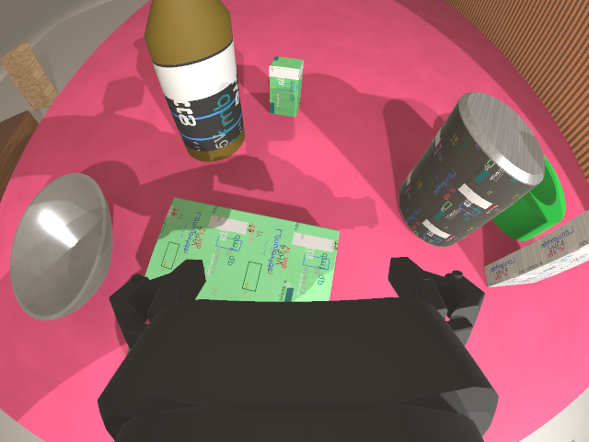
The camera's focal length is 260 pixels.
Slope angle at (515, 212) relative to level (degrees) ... 90 deg
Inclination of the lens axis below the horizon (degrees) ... 65 deg
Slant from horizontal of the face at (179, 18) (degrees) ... 64 deg
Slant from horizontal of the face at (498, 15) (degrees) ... 90 deg
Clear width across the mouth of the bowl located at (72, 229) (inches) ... 4.2 in
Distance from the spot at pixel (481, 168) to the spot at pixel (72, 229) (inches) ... 12.0 in
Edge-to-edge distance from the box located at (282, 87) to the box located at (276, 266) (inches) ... 4.9 in
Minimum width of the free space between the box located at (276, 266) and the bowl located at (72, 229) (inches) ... 1.1 in
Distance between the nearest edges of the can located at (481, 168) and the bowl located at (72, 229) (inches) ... 8.4 in
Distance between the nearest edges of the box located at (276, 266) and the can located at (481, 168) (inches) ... 2.5 in
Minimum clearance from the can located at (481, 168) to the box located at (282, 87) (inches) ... 4.8 in
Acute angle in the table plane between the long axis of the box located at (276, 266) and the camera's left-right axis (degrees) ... 11 deg
